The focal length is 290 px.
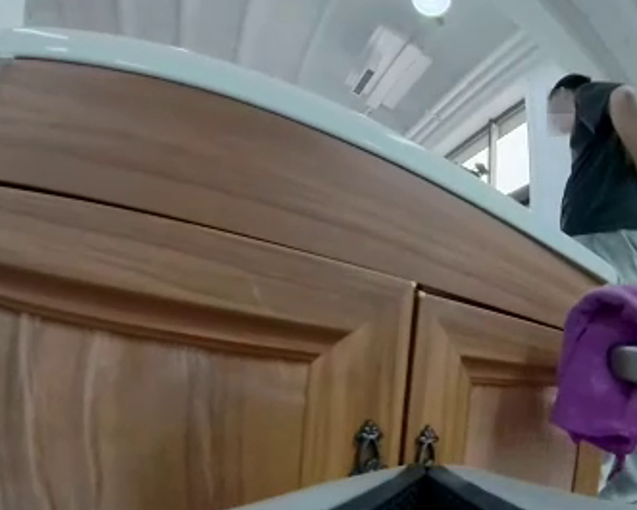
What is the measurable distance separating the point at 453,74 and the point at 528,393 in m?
5.267

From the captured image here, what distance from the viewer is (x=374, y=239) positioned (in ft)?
0.537

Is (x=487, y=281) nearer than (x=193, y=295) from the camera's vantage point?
No

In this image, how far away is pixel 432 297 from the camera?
0.535ft

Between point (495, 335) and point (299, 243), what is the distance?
0.470 ft

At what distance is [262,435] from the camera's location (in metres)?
0.126

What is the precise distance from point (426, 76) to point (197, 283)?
5.382 meters

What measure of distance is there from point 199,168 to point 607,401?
281mm

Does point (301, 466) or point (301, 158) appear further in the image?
point (301, 158)

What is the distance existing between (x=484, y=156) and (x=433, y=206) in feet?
16.808

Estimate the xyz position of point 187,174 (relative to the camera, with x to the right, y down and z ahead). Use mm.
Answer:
(-63, -39, 147)

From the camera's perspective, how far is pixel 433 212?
0.592 ft

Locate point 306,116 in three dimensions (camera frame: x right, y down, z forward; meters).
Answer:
(-0.010, -0.079, 0.172)

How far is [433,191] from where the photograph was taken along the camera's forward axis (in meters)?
0.185

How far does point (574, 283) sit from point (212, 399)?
316mm

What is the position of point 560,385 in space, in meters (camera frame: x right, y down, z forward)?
(0.172, 0.091, 0.146)

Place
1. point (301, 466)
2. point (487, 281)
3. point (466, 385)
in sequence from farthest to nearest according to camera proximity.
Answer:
1. point (487, 281)
2. point (466, 385)
3. point (301, 466)

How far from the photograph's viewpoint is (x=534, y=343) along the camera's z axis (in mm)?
178

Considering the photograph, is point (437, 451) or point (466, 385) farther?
point (466, 385)

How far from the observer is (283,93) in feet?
0.567

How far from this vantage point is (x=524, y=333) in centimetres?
17.8

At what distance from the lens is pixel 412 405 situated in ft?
0.461

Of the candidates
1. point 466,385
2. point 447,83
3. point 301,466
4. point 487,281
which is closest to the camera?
point 301,466
